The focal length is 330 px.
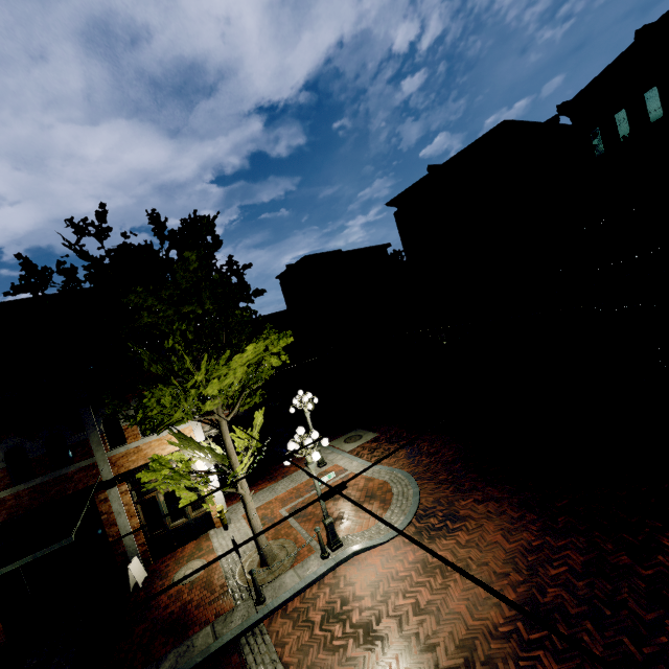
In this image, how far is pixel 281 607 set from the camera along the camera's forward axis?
27.3 feet

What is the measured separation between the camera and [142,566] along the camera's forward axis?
11.3m

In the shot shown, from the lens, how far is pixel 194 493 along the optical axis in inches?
326

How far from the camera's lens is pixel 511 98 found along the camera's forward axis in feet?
260

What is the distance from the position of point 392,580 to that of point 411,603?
812 millimetres

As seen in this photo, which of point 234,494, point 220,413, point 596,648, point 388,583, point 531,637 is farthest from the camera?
point 234,494

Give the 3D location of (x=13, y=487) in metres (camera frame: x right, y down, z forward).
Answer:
(-9.71, 4.62, 10.10)

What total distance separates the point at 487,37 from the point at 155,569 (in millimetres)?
107320

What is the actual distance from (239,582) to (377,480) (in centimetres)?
581

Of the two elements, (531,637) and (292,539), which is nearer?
(531,637)

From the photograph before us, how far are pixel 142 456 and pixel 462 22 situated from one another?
350 ft

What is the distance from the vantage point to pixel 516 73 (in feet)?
250

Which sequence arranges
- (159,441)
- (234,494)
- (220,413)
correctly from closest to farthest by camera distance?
(220,413) < (159,441) < (234,494)

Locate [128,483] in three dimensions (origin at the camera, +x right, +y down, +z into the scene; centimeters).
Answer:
(-715, 516, 1159)

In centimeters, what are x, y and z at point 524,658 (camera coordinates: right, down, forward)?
(329, 562, 581)

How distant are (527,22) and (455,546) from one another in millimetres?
101415

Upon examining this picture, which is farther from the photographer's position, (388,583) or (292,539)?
(292,539)

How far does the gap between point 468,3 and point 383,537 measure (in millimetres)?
106239

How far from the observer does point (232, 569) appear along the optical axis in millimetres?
10133

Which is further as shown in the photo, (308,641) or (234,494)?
(234,494)

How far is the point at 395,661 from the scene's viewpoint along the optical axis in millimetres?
6348

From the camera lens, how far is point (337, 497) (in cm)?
1248

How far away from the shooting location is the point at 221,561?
1065cm
